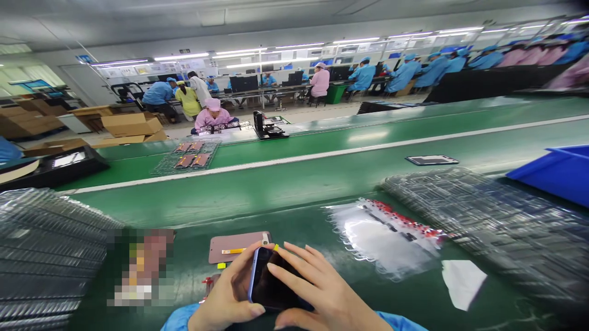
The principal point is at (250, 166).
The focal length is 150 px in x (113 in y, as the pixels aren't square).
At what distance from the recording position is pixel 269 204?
49.0 centimetres

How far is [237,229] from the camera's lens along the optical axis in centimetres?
41.8

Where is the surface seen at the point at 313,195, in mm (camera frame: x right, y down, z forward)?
(222, 134, 508)

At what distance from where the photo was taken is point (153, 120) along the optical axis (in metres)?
1.916

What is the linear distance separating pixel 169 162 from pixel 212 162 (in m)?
0.255

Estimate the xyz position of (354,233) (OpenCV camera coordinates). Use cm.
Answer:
(27.5, 23.6, 38.2)

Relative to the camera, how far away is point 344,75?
12.098 ft

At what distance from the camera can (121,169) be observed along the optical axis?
2.804 feet

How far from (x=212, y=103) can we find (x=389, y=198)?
5.771 ft

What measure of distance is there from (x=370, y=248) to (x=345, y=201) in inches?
6.61

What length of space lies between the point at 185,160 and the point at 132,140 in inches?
61.91

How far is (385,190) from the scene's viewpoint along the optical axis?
1.627 feet

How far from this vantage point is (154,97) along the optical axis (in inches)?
128.04

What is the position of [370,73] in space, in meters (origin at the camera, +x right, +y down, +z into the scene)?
(2.785, -2.893, 3.353)

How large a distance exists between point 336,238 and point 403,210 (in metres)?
0.275

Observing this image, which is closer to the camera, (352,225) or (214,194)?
(352,225)

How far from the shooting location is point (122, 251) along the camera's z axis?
1.166ft

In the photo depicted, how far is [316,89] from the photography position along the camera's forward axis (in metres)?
3.531

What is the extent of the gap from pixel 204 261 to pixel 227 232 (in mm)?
99
